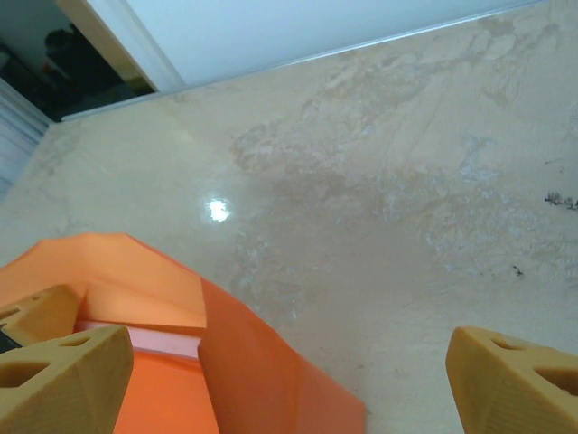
Range to the spot at pixel x=473, y=168? Roughly is fine. Tell me briefly.
Answer: It's roughly 328 mm from the lens.
Depth of the spot at pixel x=548, y=298 from the viewer? Roughly is fine. Tell me briefly.
Answer: Somewhere near 255 mm.
How far is the spot at pixel x=511, y=177 from where the picture was taken? Roughly is fine. Tell me briefly.
Answer: The spot at pixel x=511, y=177 sits about 311 mm away.
What's the distance from my viewpoint to the spot at pixel x=425, y=338? Roughly is fine. Tell me briefly.
Answer: 270 mm from the camera.
